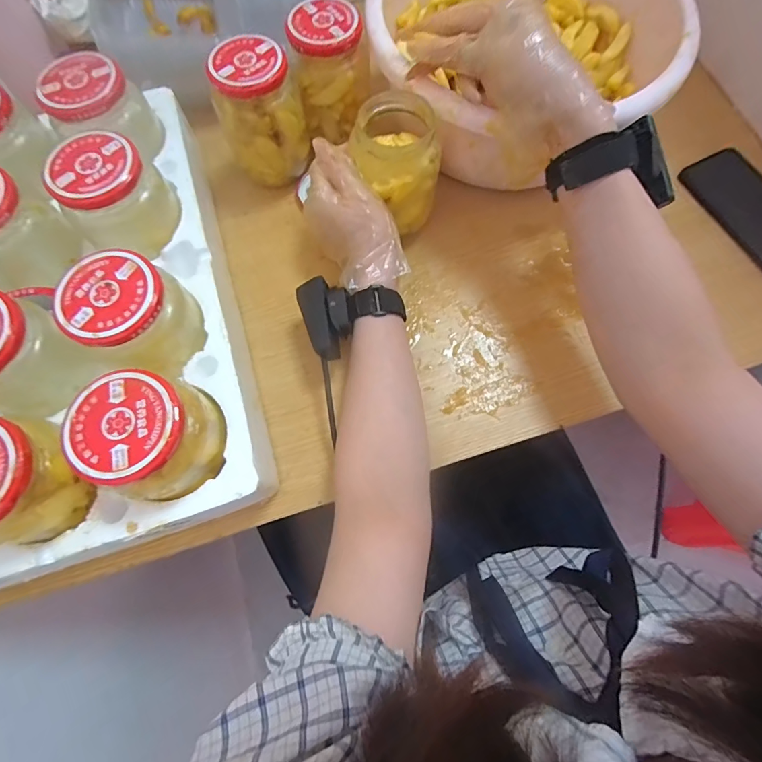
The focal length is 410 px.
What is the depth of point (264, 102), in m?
0.38
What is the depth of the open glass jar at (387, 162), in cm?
38.6
